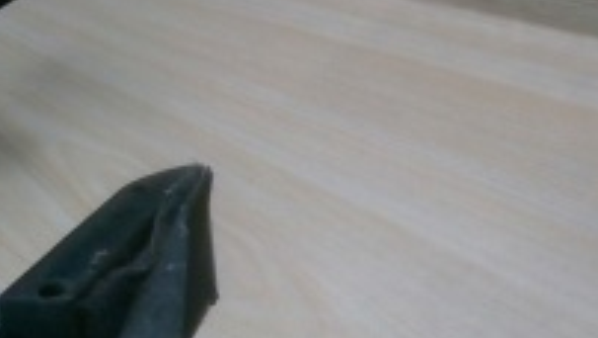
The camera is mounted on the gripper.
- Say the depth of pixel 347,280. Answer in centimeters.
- The depth of pixel 347,280 is 22.0 cm.
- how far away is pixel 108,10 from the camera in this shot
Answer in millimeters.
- From the viewpoint of this photo, pixel 108,10 is 468 mm away.
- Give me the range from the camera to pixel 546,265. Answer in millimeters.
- Along the camera's viewing axis, pixel 546,265 is 192 mm out.
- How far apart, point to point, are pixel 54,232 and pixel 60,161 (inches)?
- The segment joining pixel 54,232 and pixel 60,161 has a length of 2.1 in.
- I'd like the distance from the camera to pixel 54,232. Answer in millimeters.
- Pixel 54,232 has a depth from the camera of 304 mm.
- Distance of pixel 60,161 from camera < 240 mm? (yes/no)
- No
